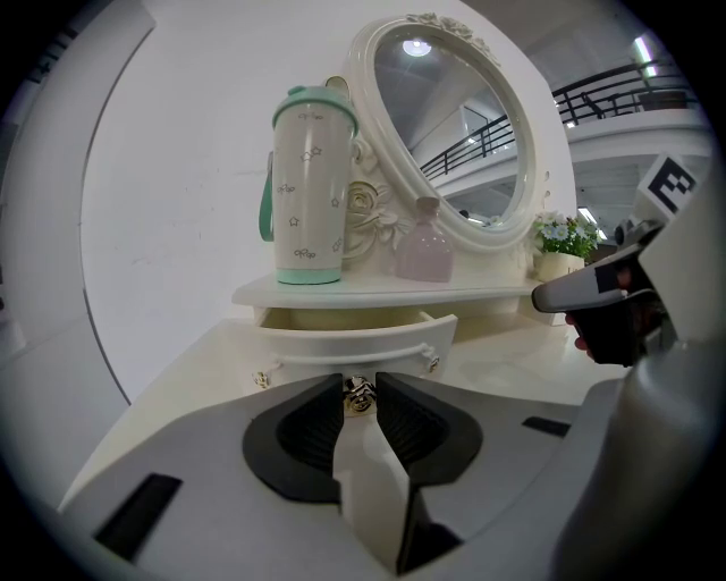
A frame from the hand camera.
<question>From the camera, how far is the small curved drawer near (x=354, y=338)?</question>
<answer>101 mm.</answer>
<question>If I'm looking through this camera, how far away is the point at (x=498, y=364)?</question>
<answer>177 mm.</answer>
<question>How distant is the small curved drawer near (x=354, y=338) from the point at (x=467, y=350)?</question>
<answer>200 mm.</answer>
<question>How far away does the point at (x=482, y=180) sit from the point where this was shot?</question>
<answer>2608 mm.</answer>
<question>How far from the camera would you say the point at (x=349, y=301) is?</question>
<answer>127 mm.</answer>
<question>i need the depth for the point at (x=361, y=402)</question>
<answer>100 mm.</answer>
